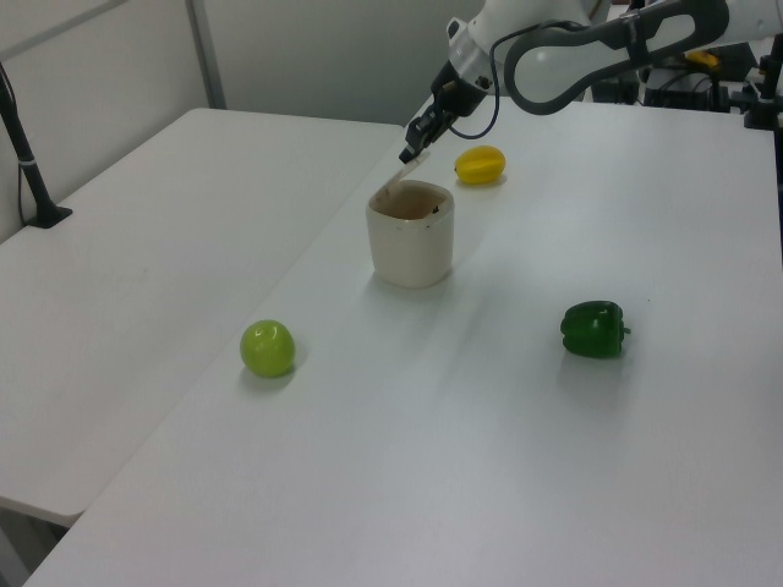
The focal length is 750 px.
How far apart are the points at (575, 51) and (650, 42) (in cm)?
8.3
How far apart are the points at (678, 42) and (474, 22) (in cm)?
28.3
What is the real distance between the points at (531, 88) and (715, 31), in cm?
21.0
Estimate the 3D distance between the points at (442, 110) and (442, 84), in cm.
3.6
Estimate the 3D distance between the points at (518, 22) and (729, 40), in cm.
25.7
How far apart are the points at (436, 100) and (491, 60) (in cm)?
10.4
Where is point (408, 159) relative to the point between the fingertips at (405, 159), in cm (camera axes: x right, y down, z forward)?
0.3, 0.3, -1.9
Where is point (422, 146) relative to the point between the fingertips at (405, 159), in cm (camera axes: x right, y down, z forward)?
2.5, -1.3, -4.2
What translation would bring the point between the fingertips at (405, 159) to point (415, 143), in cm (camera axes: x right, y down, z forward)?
1.4, -1.4, -5.7
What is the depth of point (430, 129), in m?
1.107
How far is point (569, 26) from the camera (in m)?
0.951
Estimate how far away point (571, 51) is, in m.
0.882
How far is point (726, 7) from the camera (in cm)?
82.8
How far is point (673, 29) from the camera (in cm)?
84.0
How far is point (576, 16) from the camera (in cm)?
96.0
